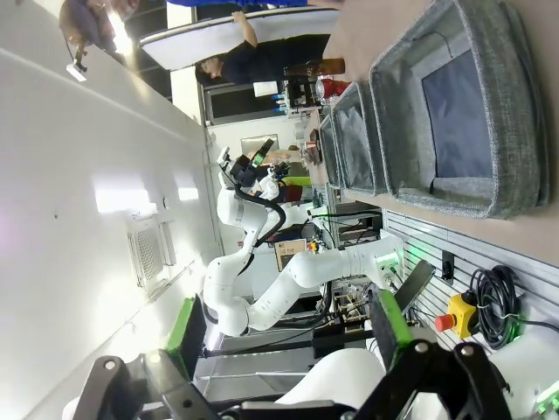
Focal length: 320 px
How far away from the viewer does the surface at (134,162) sit (m)? Leave out the unit.
Answer:
3.12
Please compare the surface at (321,172) and the surface at (166,250) and say which is nearer to the camera.
Answer:
surface at (321,172)
Does the surface at (314,216) appear deeper in the image than the surface at (51,349)?
Answer:
yes
If you measured straight from the surface at (125,306) to the surface at (51,349) with a ruler, what would you get (m)? Leave out the unit.
Answer:
1.03
If you stretched a string from the surface at (134,162) straight to the surface at (314,216), how long would it be (m)? Leave out the unit.
Answer:
2.01
Tell me which of the surface at (125,306) and the surface at (406,238) is more distant from the lens.
Answer:
surface at (125,306)
Measure how far the surface at (166,250) and the surface at (321,172) are from each other. I need it in m. Leave out the unit.
Answer:
2.11
